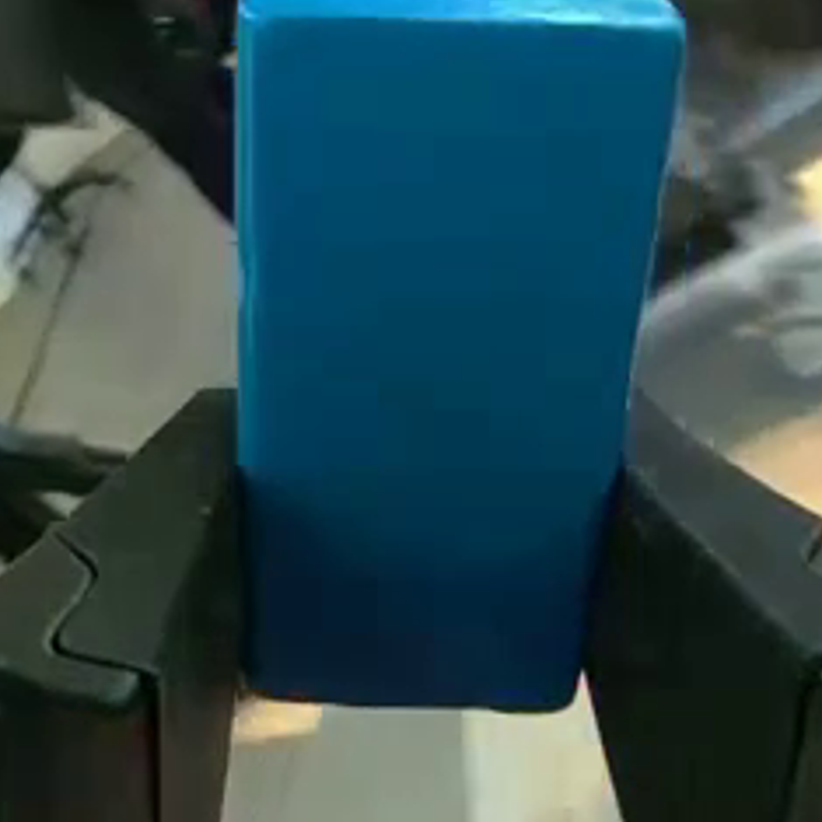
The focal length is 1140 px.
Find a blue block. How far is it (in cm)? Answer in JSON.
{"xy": [456, 57], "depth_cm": 7.7}
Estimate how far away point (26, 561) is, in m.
0.071
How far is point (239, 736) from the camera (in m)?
0.682
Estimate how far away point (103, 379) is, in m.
3.538
